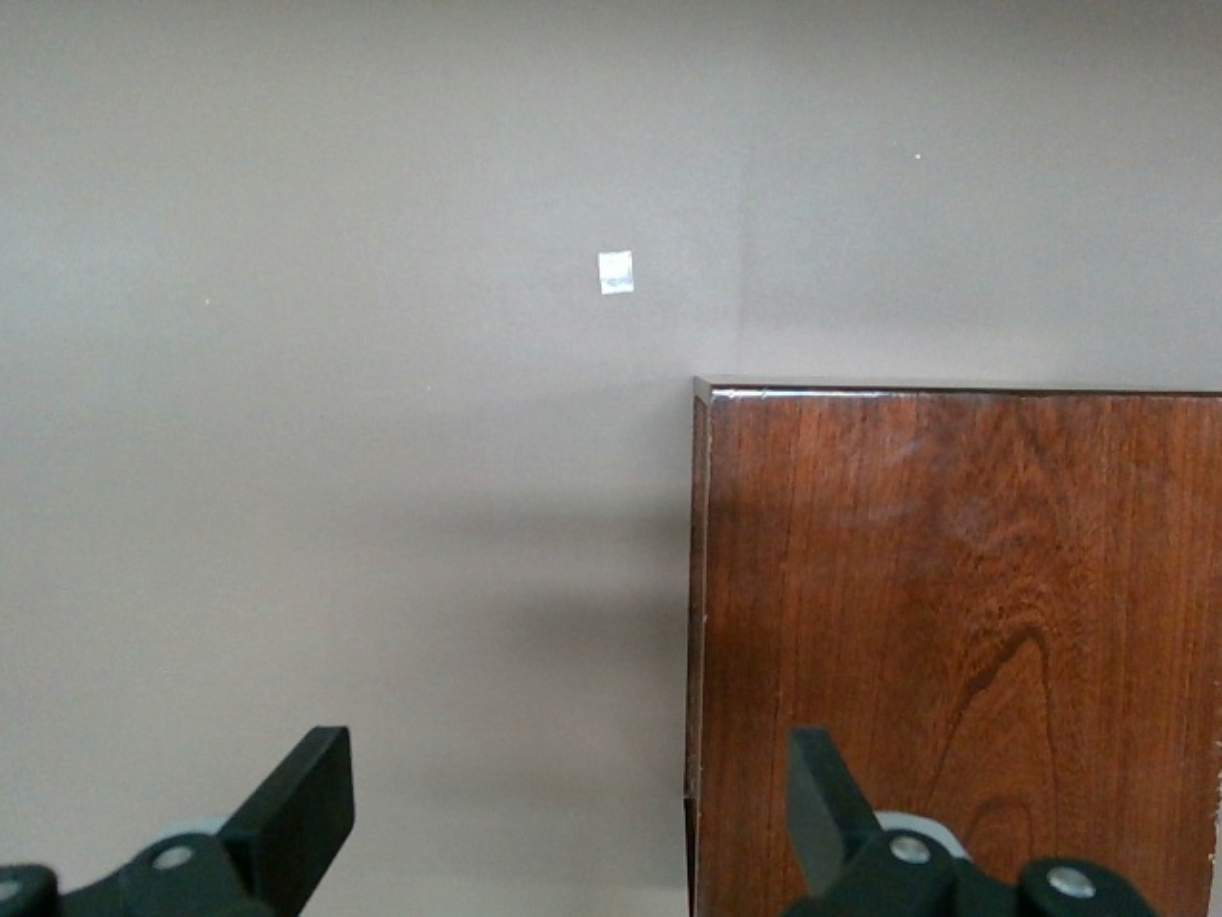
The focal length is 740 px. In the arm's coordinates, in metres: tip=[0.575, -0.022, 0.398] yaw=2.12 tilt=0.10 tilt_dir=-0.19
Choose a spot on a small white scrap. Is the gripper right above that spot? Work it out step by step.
Small white scrap: at (615, 274)
Where the gripper would land: (639, 462)
Offset right in the picture ≈ -0.015 m
Offset up in the picture ≈ 0.140 m
Picture right, in the arm's axes = (cos(yaw), sin(yaw)) = (cos(2.12), sin(2.12)) = (-0.522, 0.853)
Picture up, in the arm's axes = (-sin(yaw), cos(yaw)) = (-0.853, -0.522)
Move = offset right × picture right + offset up × picture up = -0.015 × (-0.522, 0.853) + 0.140 × (-0.853, -0.522) = (-0.112, -0.086) m
New position = tip + move = (0.575, -0.022) + (-0.112, -0.086) = (0.463, -0.108) m
Distance to move = √((-0.112)² + (-0.086)²) = 0.141 m
Lined up (within 0.02 m)? 0.141 ≥ 0.02, so no
